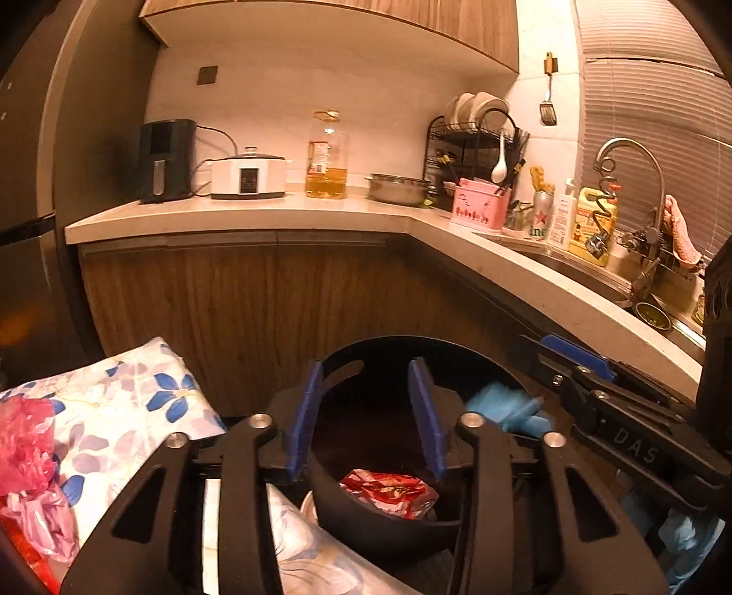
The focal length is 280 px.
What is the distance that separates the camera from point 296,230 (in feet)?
2.213

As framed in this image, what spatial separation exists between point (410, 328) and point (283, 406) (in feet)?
2.373

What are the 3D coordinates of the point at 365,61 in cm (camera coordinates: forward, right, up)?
(94.7, 0.7, 108.4)

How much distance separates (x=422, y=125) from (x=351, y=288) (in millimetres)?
949

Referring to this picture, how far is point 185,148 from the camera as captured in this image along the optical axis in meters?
0.754

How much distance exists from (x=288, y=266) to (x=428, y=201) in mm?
795

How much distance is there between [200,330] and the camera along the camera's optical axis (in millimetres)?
690

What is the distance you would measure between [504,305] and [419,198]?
2.434 ft

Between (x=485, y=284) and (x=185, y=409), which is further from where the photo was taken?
(x=485, y=284)

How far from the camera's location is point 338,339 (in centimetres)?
85.1

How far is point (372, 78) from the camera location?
39.21 inches

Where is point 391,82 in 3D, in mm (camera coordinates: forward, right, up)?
(1027, 128, 1011)

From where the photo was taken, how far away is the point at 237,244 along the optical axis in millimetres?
638

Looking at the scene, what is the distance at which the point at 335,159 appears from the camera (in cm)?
93.7

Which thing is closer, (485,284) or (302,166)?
(485,284)

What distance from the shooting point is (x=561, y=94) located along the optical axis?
0.653 metres

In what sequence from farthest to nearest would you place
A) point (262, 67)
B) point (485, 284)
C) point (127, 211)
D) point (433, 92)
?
1. point (433, 92)
2. point (262, 67)
3. point (127, 211)
4. point (485, 284)
